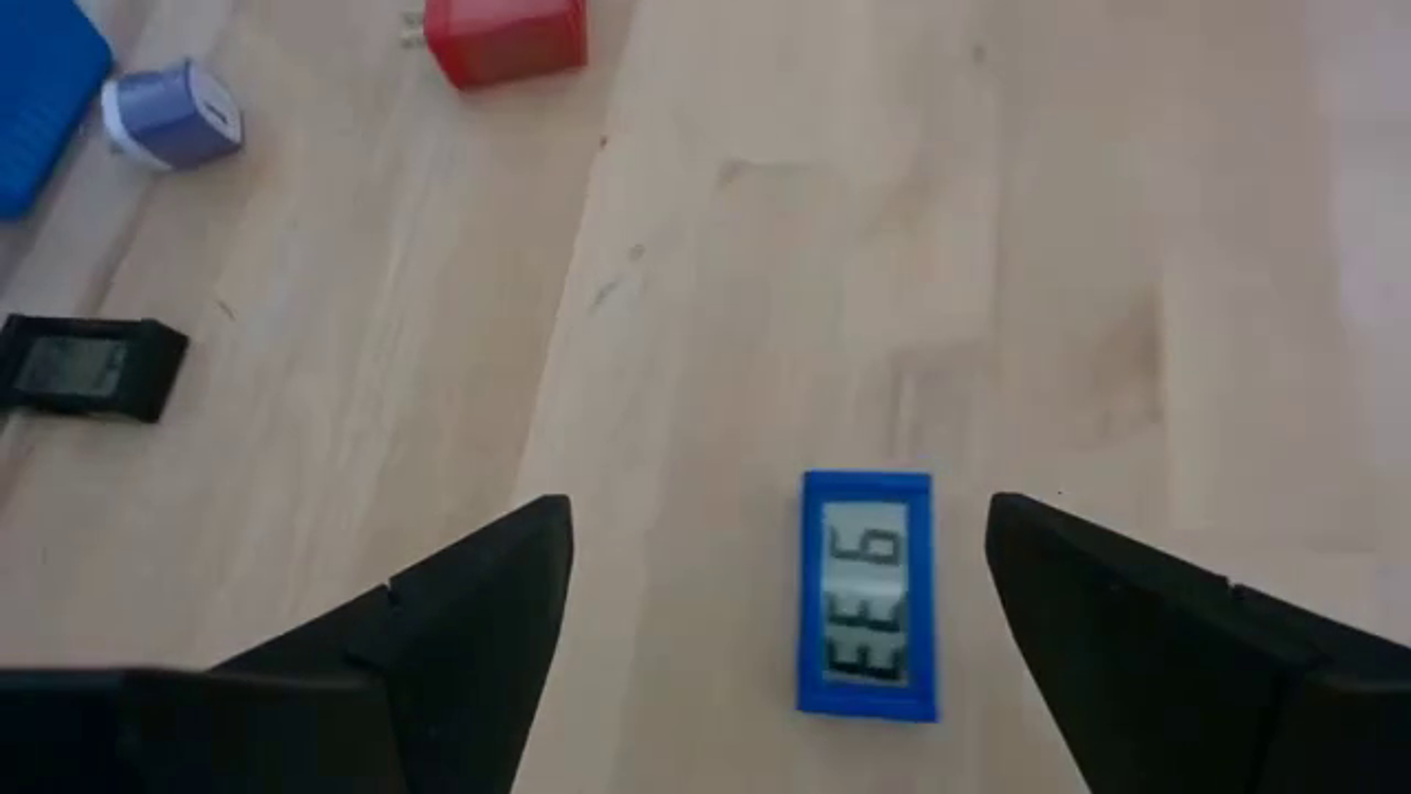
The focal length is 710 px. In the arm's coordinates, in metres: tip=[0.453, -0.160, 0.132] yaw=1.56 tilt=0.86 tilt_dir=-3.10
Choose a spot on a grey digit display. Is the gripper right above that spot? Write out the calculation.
Grey digit display: at (865, 526)
Spot straight below the gripper: (772, 641)
Gap right in the image ~ 0.027 m
Gap up in the image ~ 0.026 m
Image right, in the arm's axes = (cos(yaw), sin(yaw)) = (cos(1.56), sin(1.56)) = (0.011, 1.000)
Image up, in the arm's axes = (-sin(yaw), cos(yaw)) = (-1.000, 0.011)
Move = gap right * image right + gap up * image up = 0.027 * (0.011, 1.000) + 0.026 * (-1.000, 0.011) = (-0.026, 0.027) m
New position = tip + move = (0.453, -0.160) + (-0.026, 0.027) = (0.427, -0.133) m
Distance to move = sqrt((-0.026)**2 + 0.027**2) = 0.037 m
Lined up (within 0.02 m)? 0.037 >= 0.02, so no
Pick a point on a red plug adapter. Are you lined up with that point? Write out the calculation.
Red plug adapter: at (497, 40)
Spot straight below the gripper: (772, 641)
Gap right in the image ~ -0.093 m
Gap up in the image ~ 0.209 m
Image right, in the arm's axes = (cos(yaw), sin(yaw)) = (cos(1.56), sin(1.56)) = (0.011, 1.000)
Image up, in the arm's axes = (-sin(yaw), cos(yaw)) = (-1.000, 0.011)
Move = gap right * image right + gap up * image up = -0.093 * (0.011, 1.000) + 0.209 * (-1.000, 0.011) = (-0.210, -0.091) m
New position = tip + move = (0.453, -0.160) + (-0.210, -0.091) = (0.243, -0.251) m
Distance to move = sqrt((-0.210)**2 + (-0.091)**2) = 0.229 m
Lined up (within 0.02 m)? 0.229 >= 0.02, so no
